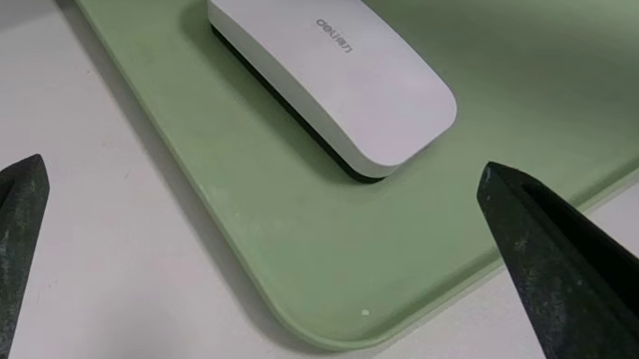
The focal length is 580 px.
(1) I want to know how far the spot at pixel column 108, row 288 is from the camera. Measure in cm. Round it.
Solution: About 23 centimeters
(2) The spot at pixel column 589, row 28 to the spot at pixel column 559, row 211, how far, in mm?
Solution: About 296 millimeters
